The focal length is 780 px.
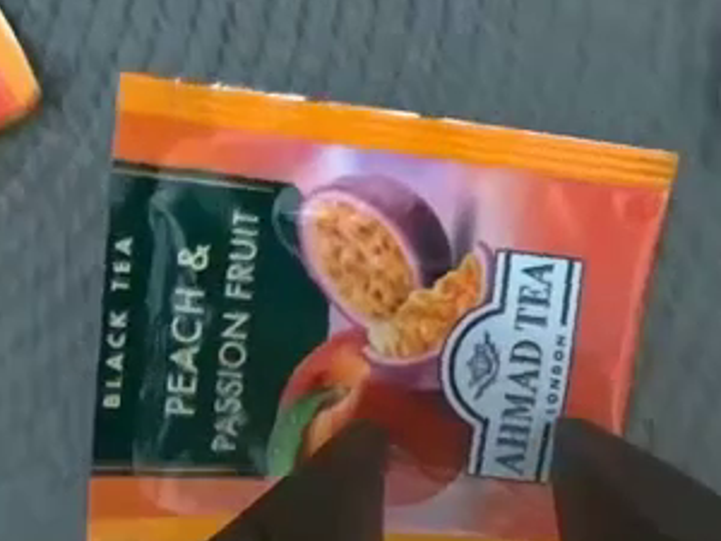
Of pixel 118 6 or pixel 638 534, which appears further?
pixel 118 6

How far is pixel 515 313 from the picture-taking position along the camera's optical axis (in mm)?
110

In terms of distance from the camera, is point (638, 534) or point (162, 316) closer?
point (638, 534)

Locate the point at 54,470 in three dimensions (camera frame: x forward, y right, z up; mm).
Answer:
(122, -48, -31)

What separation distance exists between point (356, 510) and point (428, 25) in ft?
0.252

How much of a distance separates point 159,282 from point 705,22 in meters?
0.090

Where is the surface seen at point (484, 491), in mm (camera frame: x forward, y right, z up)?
(111, 18, -32)

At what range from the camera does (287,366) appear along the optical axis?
0.364 ft

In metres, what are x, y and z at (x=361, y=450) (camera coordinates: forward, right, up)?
(0.090, 0.000, -0.021)

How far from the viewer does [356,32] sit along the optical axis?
0.122 meters

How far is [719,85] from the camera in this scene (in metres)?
0.116

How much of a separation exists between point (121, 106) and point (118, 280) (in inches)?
0.94

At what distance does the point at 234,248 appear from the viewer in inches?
4.35

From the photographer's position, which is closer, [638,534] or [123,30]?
[638,534]

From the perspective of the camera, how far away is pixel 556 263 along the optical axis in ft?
0.363

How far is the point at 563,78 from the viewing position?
119 mm

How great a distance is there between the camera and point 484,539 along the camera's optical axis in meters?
0.112

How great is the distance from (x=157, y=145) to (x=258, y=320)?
1.10 inches

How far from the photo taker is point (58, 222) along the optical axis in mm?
125

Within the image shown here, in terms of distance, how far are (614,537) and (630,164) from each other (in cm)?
5.5

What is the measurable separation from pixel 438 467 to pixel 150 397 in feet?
0.139
